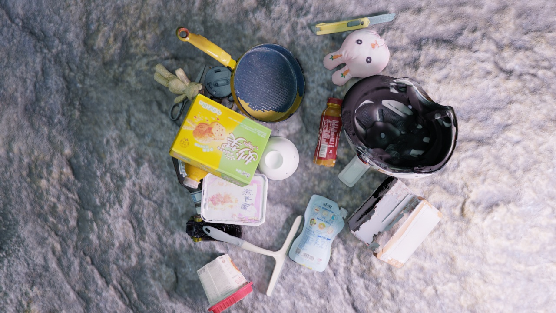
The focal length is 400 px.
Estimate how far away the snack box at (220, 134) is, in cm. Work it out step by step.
Edge pixels: (181, 123), (259, 160)
True size ≈ 21.3 cm
Size in pixels = √((259 − 181)² + (160 − 123)²) = 86 px
Depth = focal length × true size ÷ size in pixels = 400 × 21.3 ÷ 86 = 99.1 cm
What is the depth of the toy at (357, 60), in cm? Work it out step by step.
Edge pixels: (327, 69), (383, 39)
True size ≈ 16.2 cm
Size in pixels = √((383 − 327)² + (69 − 39)²) = 64 px
Depth = focal length × true size ÷ size in pixels = 400 × 16.2 ÷ 64 = 101.2 cm
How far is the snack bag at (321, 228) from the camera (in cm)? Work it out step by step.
Edge pixels: (331, 200), (304, 266)
True size ≈ 19.0 cm
Size in pixels = √((331 − 304)² + (266 − 200)²) = 71 px
Depth = focal length × true size ÷ size in pixels = 400 × 19.0 ÷ 71 = 107.0 cm
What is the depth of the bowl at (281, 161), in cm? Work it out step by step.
Edge pixels: (278, 136), (278, 180)
True size ≈ 11.6 cm
Size in pixels = 180 − 136 = 44 px
Depth = focal length × true size ÷ size in pixels = 400 × 11.6 ÷ 44 = 105.5 cm
